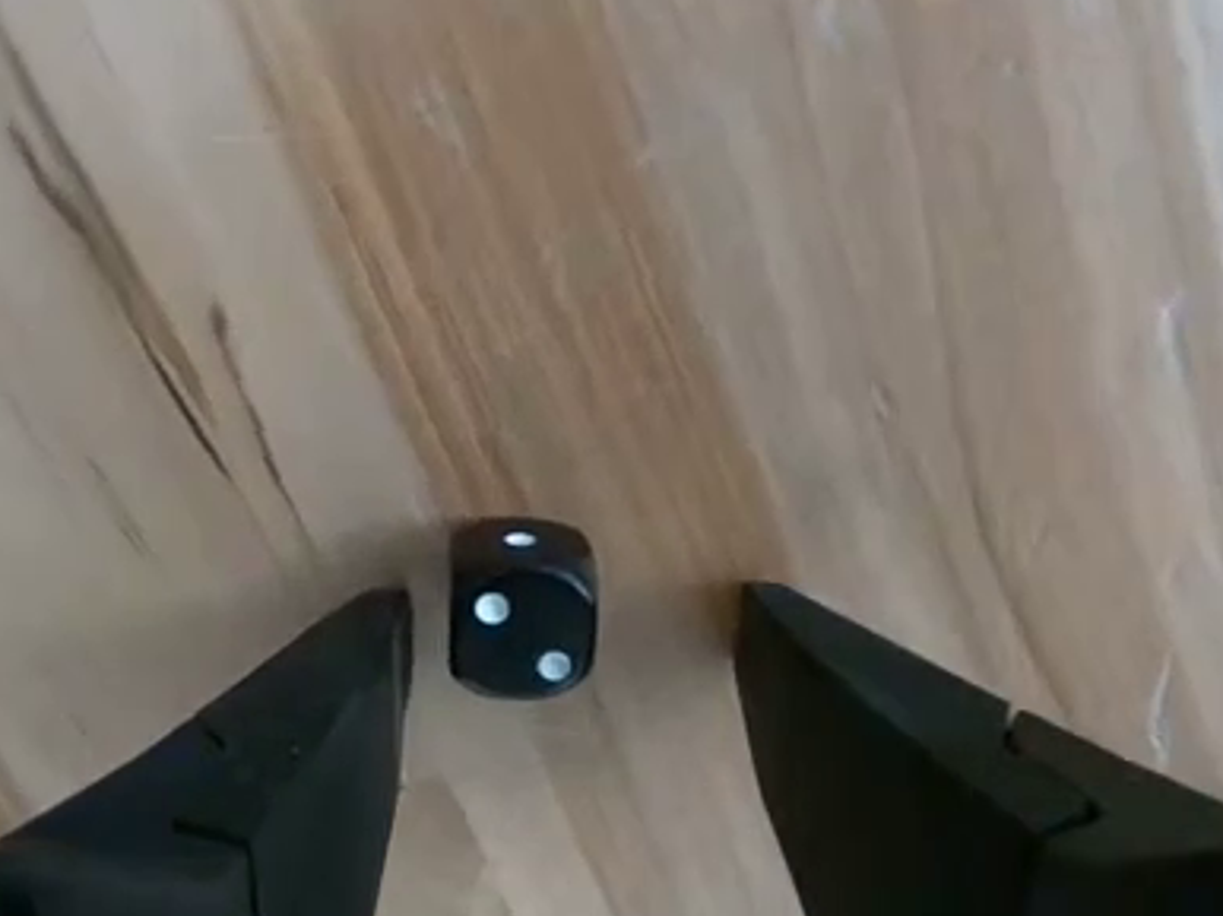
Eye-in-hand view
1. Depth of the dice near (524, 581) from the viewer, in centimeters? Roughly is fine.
About 10 centimeters from the camera.
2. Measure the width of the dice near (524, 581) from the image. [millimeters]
14 millimeters or so.
